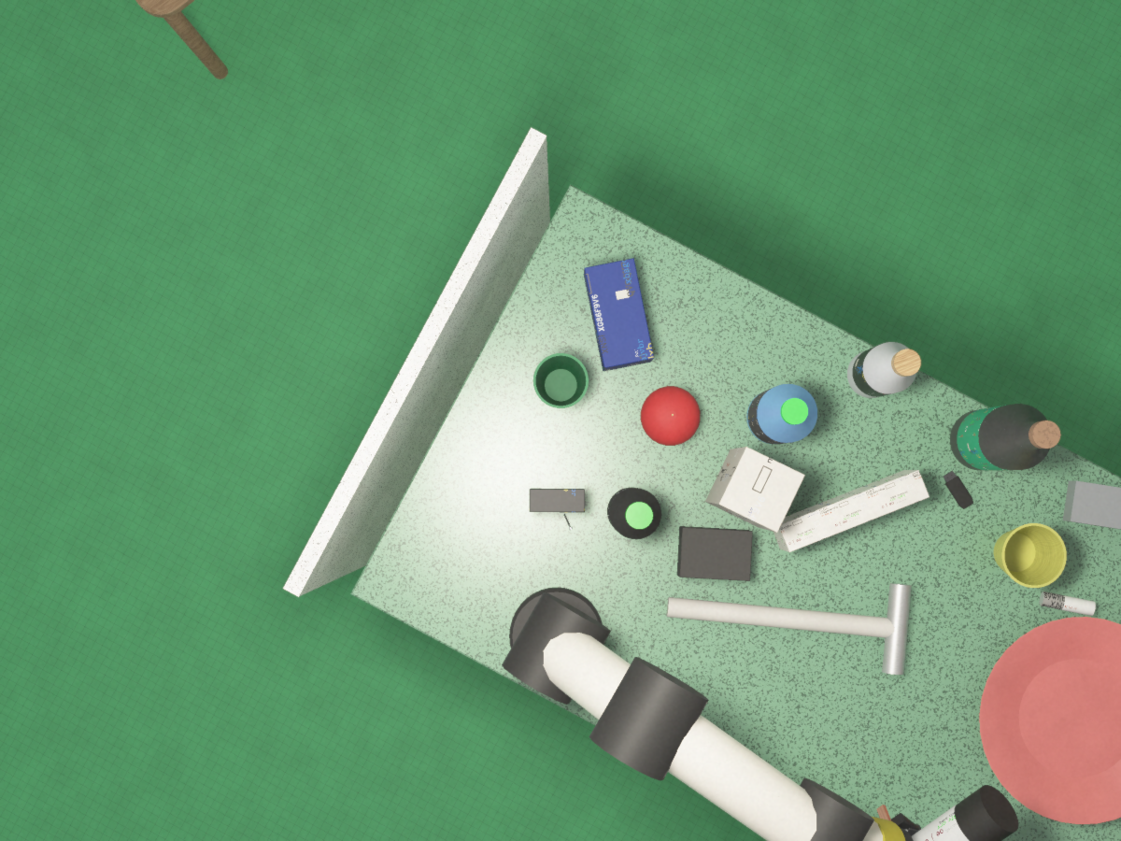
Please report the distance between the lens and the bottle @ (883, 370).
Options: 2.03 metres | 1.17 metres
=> 2.03 metres
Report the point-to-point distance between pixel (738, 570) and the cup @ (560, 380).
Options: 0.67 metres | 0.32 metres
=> 0.32 metres
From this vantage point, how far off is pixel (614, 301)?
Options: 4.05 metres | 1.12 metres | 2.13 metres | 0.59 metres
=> 2.13 metres
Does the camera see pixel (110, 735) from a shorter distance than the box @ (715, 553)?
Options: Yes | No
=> No
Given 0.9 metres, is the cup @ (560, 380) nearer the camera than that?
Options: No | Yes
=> No
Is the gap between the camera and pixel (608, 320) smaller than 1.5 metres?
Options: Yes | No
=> No
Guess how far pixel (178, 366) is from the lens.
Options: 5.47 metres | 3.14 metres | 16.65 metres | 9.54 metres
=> 3.14 metres
